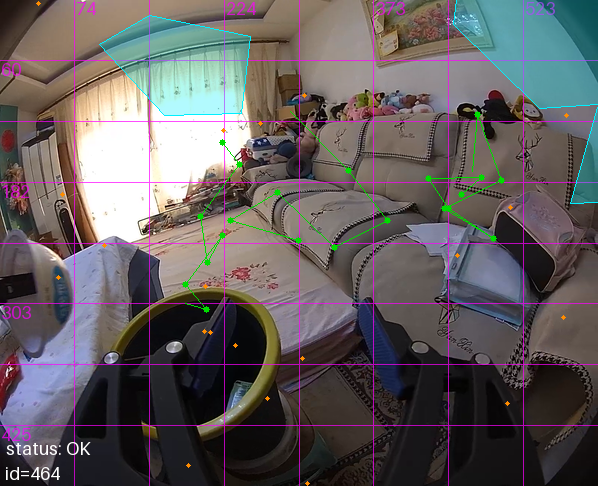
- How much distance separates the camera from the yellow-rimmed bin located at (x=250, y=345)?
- 0.30 m
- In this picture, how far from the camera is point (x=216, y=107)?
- 2.30 m
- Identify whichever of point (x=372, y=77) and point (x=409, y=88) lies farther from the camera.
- Point (x=372, y=77)
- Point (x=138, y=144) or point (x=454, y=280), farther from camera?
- Point (x=138, y=144)
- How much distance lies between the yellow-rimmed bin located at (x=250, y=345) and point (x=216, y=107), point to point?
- 2.84 m
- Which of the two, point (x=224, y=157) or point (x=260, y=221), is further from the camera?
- Point (x=224, y=157)
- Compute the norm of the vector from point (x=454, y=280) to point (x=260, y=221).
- 1.71 m
